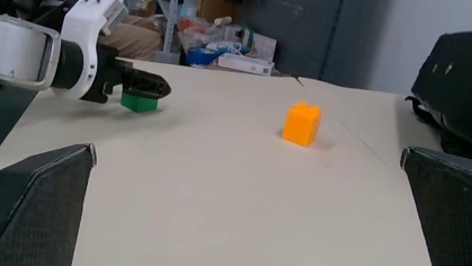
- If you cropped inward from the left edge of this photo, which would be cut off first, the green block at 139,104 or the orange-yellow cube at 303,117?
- The green block.
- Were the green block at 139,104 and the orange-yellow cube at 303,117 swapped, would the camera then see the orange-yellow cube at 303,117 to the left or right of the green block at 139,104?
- Left.
